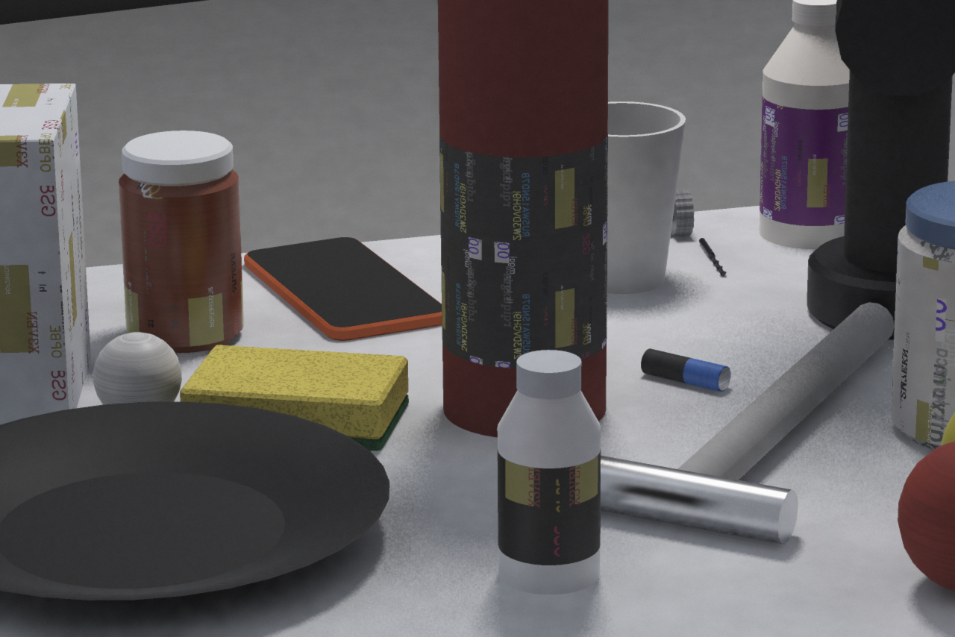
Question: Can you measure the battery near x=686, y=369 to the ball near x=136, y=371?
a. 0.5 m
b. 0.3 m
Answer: b

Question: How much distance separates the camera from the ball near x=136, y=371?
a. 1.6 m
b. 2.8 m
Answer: a

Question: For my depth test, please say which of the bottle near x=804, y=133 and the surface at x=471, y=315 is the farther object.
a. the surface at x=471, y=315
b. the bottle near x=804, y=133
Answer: b

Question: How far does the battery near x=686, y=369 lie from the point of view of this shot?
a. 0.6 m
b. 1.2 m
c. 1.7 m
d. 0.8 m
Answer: c

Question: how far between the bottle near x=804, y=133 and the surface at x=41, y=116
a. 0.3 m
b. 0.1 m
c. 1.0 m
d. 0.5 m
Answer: d

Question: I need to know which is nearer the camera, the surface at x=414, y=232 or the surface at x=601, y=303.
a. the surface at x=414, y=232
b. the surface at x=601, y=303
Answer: b

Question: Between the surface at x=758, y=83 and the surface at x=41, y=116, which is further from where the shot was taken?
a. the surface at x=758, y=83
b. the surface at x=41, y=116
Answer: a

